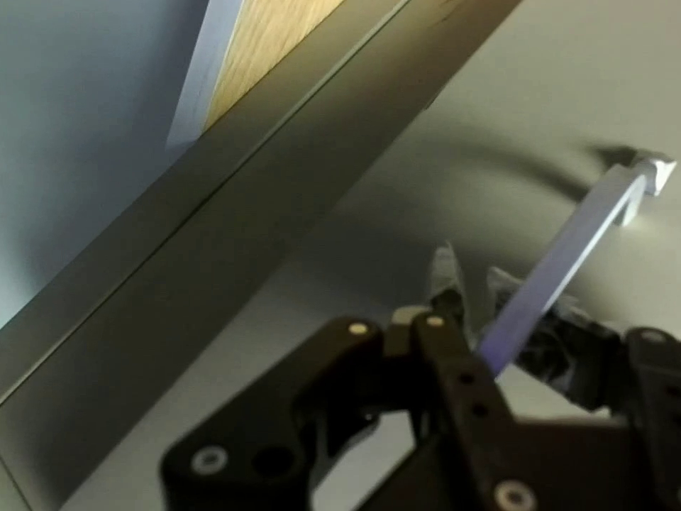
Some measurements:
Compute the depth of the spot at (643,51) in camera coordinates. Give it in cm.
about 24.0 centimetres
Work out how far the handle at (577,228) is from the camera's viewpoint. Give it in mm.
about 155 millimetres
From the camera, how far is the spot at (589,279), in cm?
about 19.0 centimetres
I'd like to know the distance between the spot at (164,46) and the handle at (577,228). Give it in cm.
about 28.8 centimetres
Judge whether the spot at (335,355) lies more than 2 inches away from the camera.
yes
